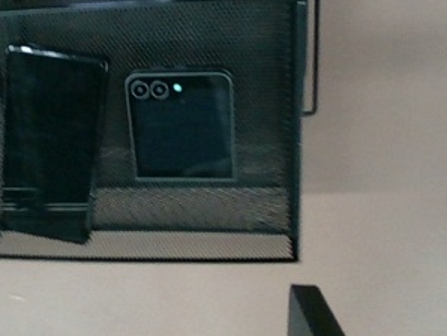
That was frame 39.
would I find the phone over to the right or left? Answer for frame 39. left
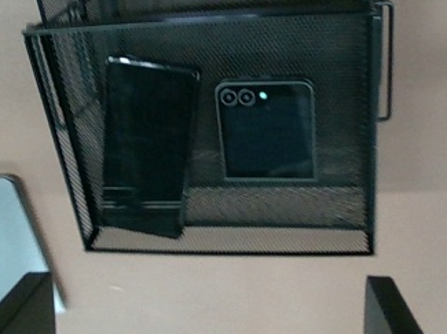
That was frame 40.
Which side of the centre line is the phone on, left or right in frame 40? left
